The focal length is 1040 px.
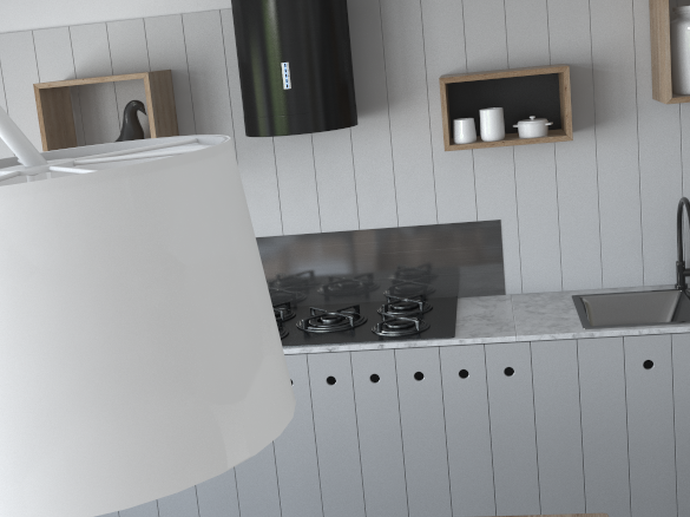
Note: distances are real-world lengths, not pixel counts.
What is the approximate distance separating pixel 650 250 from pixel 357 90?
49.9 inches

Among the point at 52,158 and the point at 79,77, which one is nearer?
the point at 52,158

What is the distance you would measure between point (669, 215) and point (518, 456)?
109 cm

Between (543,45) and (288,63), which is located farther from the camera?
(543,45)

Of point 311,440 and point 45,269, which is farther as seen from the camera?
point 311,440

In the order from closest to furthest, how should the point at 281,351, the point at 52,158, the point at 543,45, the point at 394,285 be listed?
the point at 281,351
the point at 52,158
the point at 543,45
the point at 394,285

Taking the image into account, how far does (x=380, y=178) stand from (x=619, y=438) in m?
1.31

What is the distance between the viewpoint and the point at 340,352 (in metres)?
3.61

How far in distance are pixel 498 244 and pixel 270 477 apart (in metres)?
1.23

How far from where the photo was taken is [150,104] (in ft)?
12.4

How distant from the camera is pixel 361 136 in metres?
4.01

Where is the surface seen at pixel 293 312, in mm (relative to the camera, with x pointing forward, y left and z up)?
(4056, 203, -209)

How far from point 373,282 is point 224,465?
3.18m

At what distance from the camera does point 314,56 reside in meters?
3.58

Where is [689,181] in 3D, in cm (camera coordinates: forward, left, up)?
(390, -128, 29)

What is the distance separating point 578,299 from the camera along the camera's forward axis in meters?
3.89

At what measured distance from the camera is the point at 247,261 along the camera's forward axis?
1.02 m

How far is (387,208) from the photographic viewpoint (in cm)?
406

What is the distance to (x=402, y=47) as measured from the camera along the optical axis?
392cm

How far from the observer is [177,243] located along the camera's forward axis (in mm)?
926

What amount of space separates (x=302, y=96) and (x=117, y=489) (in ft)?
9.21

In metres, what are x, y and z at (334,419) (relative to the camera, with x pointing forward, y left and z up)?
(3.66, 0.04, -0.56)

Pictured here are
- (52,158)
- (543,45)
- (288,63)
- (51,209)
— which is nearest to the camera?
(51,209)
